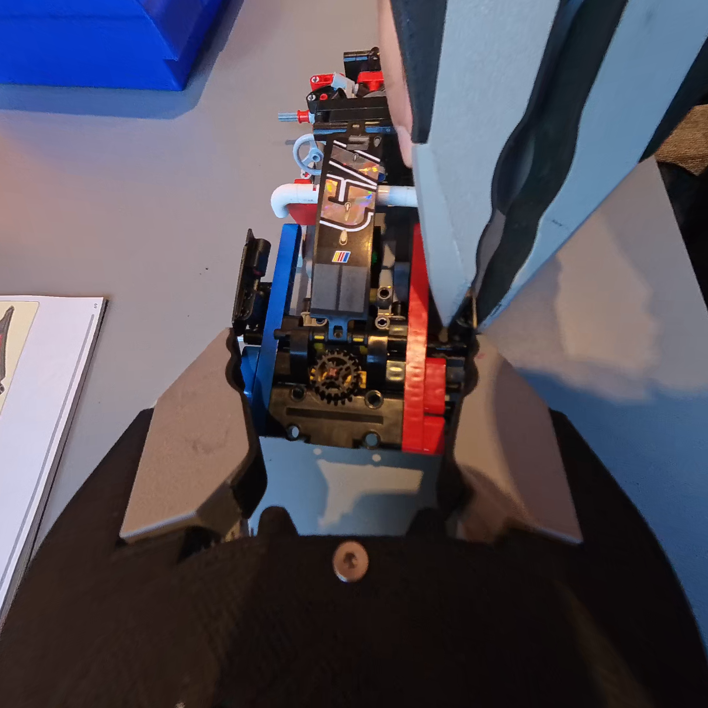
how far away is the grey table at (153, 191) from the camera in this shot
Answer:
around 22.7 cm
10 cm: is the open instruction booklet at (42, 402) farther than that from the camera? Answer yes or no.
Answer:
yes
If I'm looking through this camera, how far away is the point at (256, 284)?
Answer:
around 13.6 cm
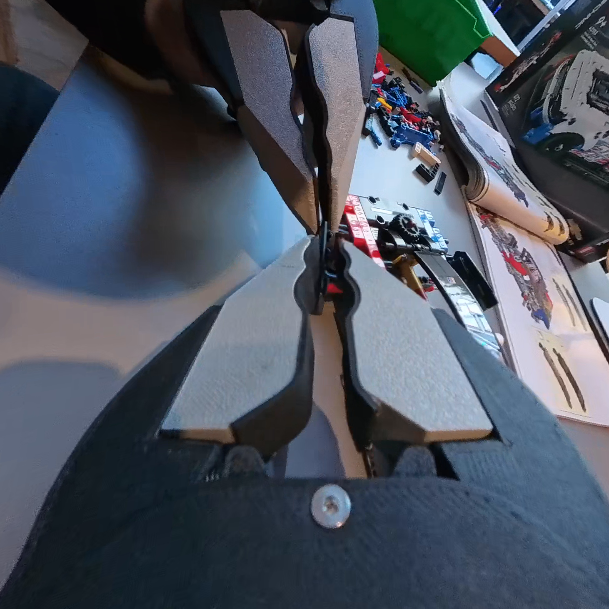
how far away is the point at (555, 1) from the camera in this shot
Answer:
around 236.3 cm
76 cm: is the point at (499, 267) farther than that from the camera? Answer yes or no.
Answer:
no
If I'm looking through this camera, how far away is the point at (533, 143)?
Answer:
around 57.8 cm
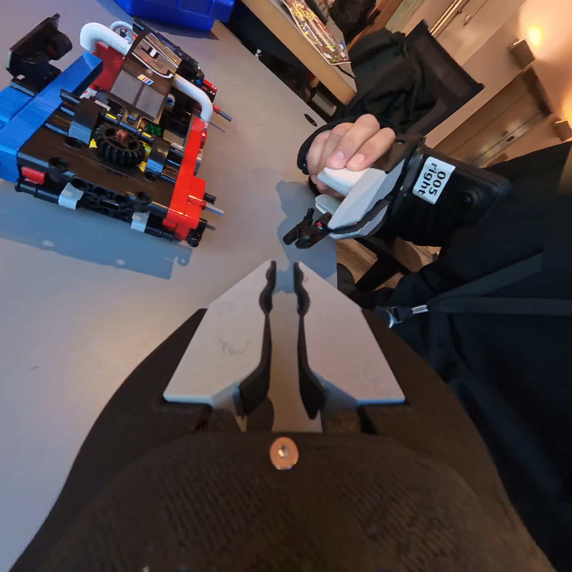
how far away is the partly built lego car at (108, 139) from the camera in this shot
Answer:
around 11.6 cm
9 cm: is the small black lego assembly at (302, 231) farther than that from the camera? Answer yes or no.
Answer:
yes
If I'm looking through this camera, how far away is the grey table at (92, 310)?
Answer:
around 12.6 cm
